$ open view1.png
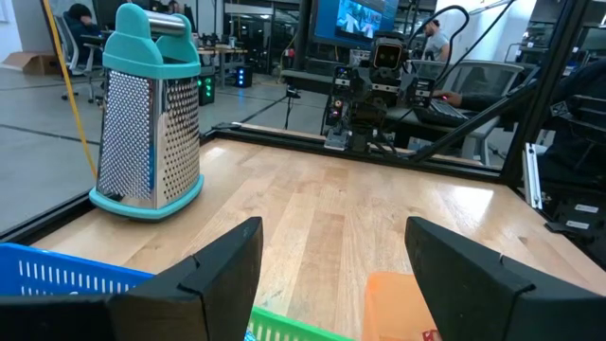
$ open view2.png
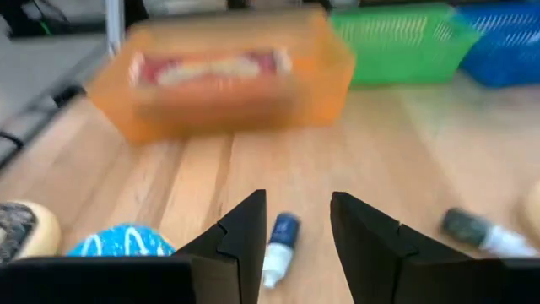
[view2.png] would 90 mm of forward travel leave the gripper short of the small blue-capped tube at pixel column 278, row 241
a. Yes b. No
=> b
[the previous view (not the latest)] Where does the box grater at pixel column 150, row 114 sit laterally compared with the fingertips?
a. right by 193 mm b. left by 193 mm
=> b
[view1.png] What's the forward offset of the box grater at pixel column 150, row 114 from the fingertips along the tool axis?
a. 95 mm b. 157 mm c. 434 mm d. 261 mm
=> d
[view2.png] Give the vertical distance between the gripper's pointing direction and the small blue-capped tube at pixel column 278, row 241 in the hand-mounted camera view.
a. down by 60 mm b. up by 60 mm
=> a
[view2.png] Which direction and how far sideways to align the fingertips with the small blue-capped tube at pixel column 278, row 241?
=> left by 6 mm
